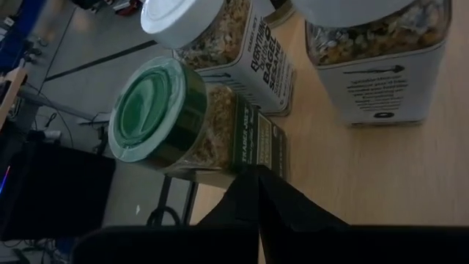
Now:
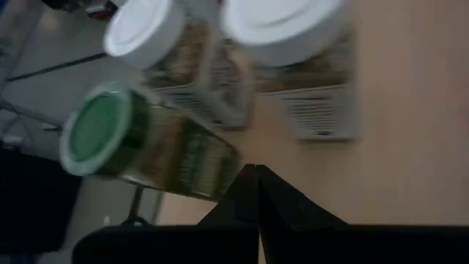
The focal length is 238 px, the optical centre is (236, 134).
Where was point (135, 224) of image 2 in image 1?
[164, 214]
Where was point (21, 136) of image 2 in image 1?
[59, 130]
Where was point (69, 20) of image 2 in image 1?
[97, 19]
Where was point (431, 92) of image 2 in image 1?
out of view
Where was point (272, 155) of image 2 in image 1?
[318, 143]
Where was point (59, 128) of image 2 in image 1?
[93, 122]
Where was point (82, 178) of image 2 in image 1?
[115, 169]
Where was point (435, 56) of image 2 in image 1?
out of view
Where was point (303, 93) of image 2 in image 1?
[370, 65]
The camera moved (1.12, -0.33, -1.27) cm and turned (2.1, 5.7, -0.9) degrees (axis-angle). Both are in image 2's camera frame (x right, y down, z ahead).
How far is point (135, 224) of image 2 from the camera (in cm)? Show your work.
Match in image 1: (164, 214)
Lens distortion: small
With the camera's turn undone = (164, 214) rotated by (-2.1, -5.7, 0.9) degrees = (135, 226)
Parallax in y = 226 - 224 = 2 px, too small to triangulate
Depth by eye: about 144.2 cm
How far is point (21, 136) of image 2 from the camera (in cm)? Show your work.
Match in image 1: (59, 130)
Lens distortion: small
With the camera's turn undone = (59, 130) rotated by (-2.1, -5.7, 0.9) degrees = (19, 136)
Parallax in x = 19 - 21 = -2 px, too small to triangulate
Depth by eye: about 245.8 cm
